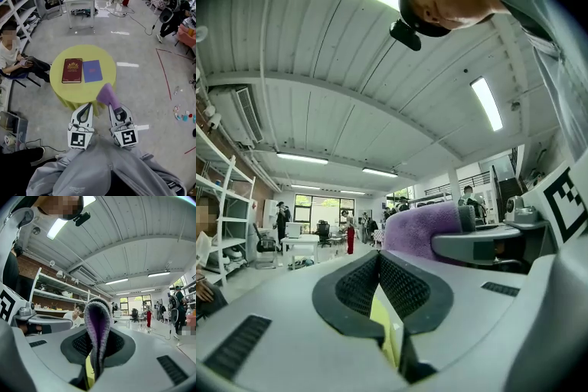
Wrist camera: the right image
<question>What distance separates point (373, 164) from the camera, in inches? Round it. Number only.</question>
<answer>151</answer>
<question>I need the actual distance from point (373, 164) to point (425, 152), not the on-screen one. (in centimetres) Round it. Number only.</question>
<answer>177</answer>
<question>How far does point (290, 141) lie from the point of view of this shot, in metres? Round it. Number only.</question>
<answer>2.04</answer>
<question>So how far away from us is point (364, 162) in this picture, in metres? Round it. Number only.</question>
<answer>3.63</answer>
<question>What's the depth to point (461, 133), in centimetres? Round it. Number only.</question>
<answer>251</answer>
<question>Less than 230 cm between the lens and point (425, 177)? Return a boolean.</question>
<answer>false</answer>
